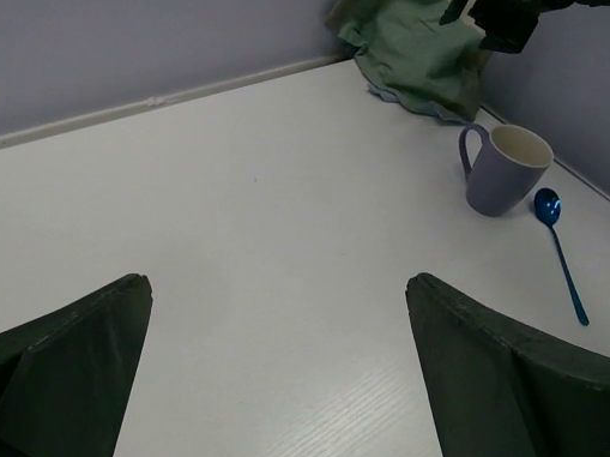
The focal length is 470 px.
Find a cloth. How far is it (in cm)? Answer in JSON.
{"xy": [420, 36], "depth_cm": 80.0}
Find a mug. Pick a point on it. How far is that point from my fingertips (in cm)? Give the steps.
Where the fingertips would meet: pixel (278, 278), depth ≈ 14.9 cm
Mug: pixel (505, 166), depth ≈ 57.2 cm
Ahead = object depth - fingertip depth = 57.2 - 14.9 = 42.3 cm
Right of the fingertips ≈ 26.1 cm
Down from the fingertips ≈ -9.1 cm
Straight-line distance = √(ahead² + right² + down²) = √(42.3² + 26.1² + (-9.1)²) = 50.5 cm
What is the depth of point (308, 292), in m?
0.507
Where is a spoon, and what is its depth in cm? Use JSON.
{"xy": [560, 251], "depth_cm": 60.8}
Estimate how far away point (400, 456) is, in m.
0.408
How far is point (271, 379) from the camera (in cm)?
43.5
